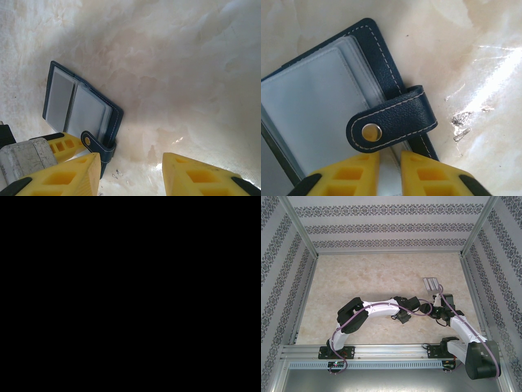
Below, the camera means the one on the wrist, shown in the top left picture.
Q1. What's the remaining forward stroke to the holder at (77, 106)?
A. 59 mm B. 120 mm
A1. B

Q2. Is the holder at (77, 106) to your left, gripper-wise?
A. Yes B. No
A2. A

